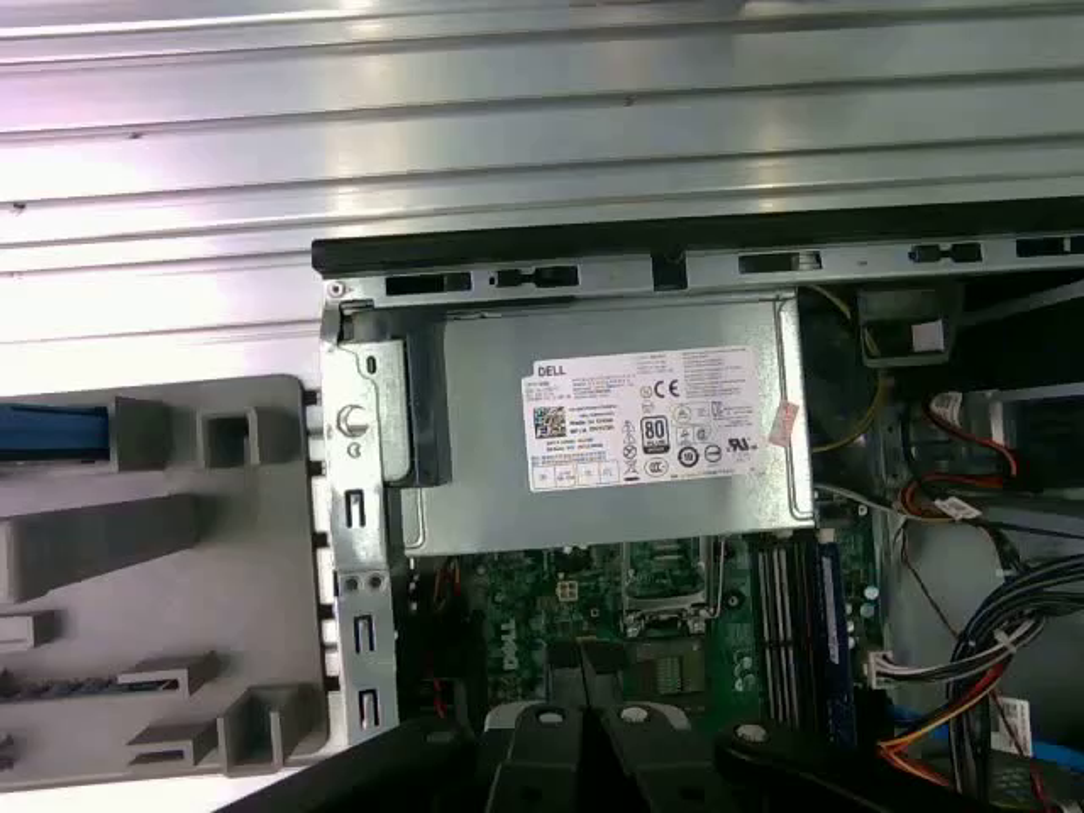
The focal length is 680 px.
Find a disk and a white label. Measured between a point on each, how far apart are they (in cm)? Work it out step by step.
Disk: pixel (51, 434), depth ≈ 29.4 cm
White label: pixel (652, 419), depth ≈ 22.0 cm
Offset in the image plane ≈ 25.3 cm
Depth offset = 29.4 - 22.0 = 7.4 cm
Straight-line distance = sqrt(offset in the image plane^2 + depth offset^2) = sqrt(25.3^2 + 7.4^2) = 26.4 cm
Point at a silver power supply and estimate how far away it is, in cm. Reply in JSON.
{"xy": [483, 441], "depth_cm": 21.9}
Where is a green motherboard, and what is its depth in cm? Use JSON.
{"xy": [542, 612], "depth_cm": 35.5}
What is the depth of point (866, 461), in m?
0.36
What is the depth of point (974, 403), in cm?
30.1
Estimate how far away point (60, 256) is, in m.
0.38
